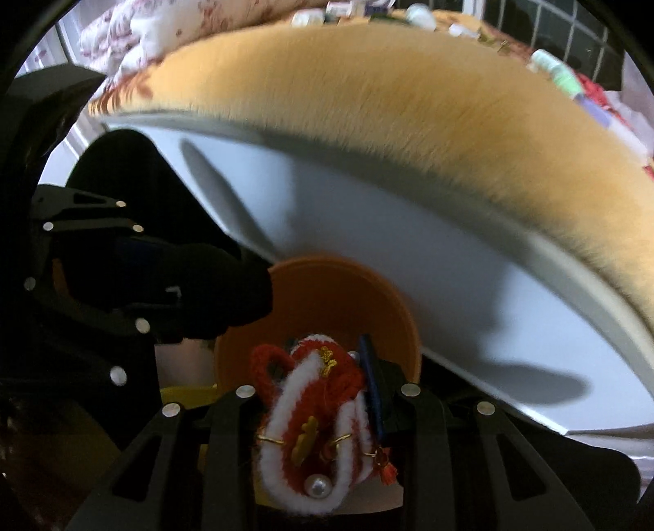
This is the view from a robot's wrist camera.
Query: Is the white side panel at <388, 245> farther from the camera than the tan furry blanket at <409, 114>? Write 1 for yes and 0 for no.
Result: 1
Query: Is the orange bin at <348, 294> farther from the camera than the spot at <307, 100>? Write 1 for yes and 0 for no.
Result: 1
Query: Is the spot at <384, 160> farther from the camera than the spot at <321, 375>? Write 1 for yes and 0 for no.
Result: 1
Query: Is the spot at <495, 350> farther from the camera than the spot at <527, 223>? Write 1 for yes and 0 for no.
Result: 1
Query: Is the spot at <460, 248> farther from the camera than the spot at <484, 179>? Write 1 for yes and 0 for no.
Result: 1
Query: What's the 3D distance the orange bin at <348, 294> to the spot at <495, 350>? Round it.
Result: 0.21 metres
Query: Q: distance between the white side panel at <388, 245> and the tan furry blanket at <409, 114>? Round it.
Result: 0.14 metres
